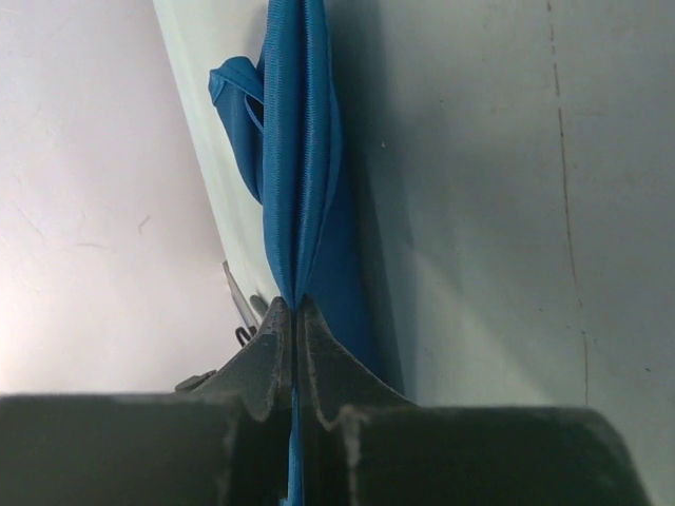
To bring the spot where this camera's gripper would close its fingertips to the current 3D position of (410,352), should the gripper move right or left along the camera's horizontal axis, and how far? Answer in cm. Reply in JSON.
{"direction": "right", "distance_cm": 4.2}

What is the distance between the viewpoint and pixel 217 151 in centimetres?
47.0

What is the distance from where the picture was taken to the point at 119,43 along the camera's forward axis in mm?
649

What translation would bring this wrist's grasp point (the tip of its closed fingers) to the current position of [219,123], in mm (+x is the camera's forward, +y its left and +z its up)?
(259, 94, 135)

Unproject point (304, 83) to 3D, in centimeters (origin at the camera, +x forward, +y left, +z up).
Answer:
(13.4, 1.0, 5.0)

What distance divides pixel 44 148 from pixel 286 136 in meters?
0.692

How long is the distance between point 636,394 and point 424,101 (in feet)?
0.257

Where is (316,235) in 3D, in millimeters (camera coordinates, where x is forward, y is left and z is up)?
(135, 6, 5)

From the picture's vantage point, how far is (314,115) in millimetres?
133

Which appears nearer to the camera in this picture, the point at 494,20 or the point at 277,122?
the point at 494,20

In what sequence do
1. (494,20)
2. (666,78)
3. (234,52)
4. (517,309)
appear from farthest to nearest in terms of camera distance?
(234,52)
(517,309)
(494,20)
(666,78)

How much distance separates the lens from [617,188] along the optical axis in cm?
7.7

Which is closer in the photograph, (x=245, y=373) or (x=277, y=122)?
(x=245, y=373)

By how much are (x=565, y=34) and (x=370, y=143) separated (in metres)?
0.079

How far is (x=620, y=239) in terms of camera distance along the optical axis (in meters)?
0.080

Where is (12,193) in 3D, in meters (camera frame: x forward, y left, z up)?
(0.659, 0.503, 0.092)

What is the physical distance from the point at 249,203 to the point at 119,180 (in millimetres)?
439

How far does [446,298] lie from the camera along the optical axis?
139mm

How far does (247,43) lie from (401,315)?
0.568ft

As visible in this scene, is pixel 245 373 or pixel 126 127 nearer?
pixel 245 373

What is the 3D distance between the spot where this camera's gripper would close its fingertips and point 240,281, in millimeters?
543

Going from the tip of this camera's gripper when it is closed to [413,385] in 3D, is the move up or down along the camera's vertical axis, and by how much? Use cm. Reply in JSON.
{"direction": "down", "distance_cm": 3.6}

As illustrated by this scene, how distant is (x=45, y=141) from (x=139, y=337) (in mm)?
386

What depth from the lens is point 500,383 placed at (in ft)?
0.418

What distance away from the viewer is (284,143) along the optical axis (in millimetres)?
132

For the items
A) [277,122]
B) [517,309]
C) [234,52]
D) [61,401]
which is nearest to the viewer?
[61,401]

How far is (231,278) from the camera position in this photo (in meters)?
0.810
